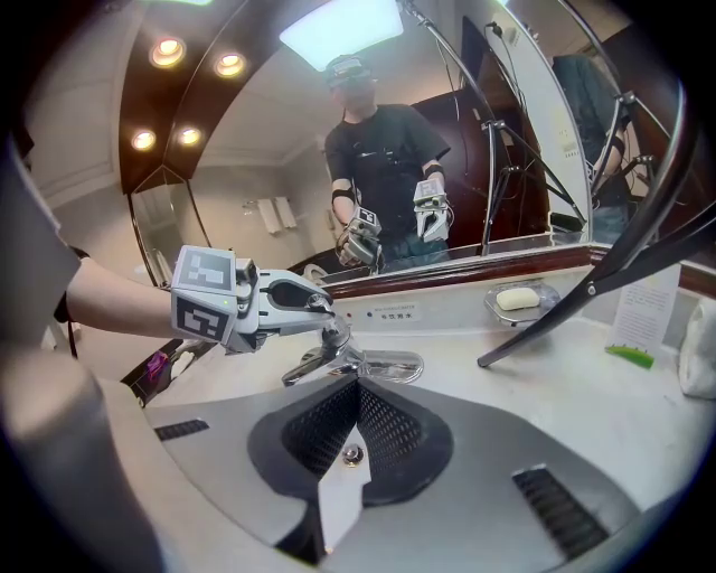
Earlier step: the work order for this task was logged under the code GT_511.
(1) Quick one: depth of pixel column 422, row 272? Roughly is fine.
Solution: 270 millimetres
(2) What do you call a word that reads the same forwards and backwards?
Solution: It is called a palindrome.
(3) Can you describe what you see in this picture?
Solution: A fisheye view over a bathroom counter shows a gripper device with square black-and-white markers reaching toward a metal tap, while a mirror reflects a person in a dark T-shirt wearing such a device on each hand.
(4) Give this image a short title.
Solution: Reaching for the bathroom tap
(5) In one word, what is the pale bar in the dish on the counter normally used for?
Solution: Washing
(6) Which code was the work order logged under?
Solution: GT_511
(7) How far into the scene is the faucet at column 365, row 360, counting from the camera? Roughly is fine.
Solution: 301 millimetres
